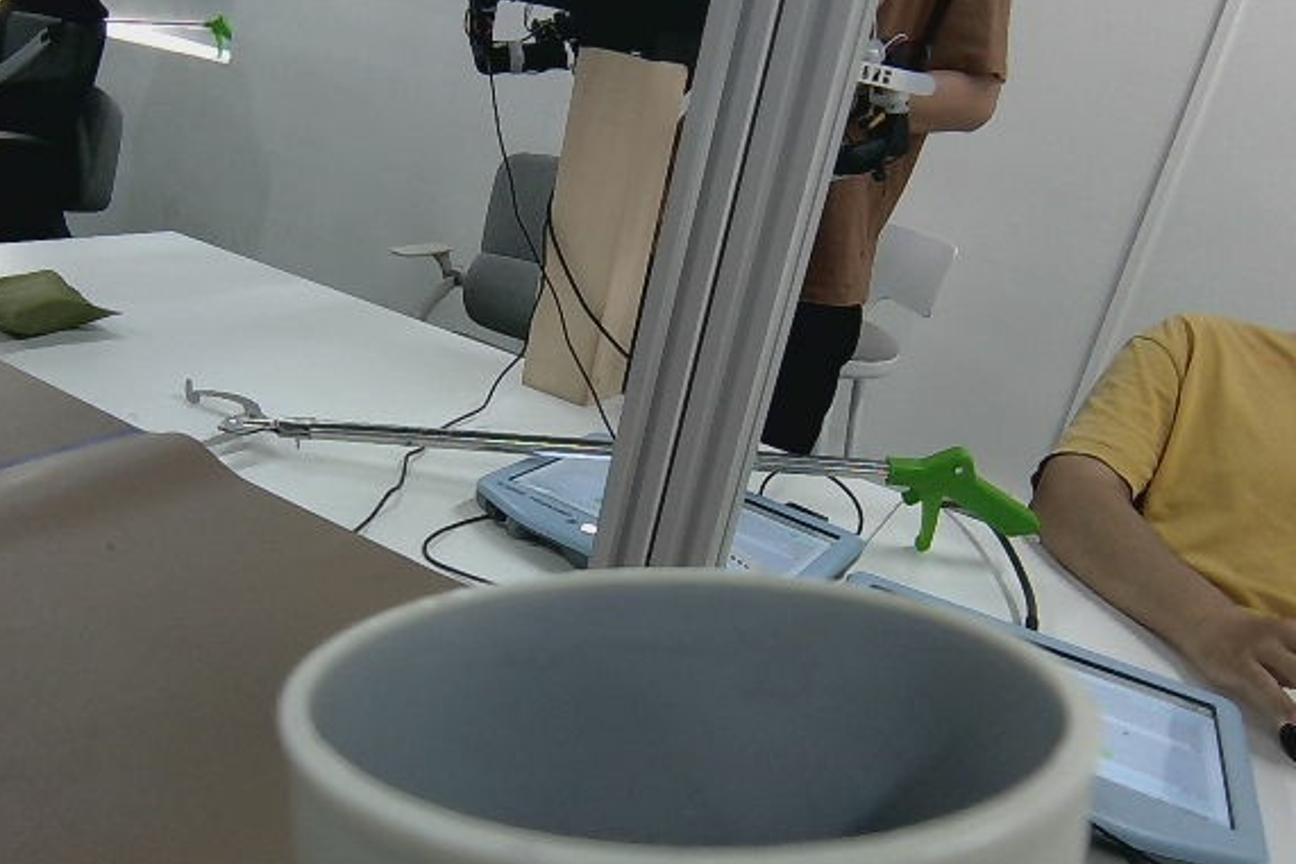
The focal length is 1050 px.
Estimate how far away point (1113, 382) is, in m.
1.21
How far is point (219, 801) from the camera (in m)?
0.42
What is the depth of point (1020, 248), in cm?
217.3
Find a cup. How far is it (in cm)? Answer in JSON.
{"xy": [643, 778], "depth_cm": 15.5}
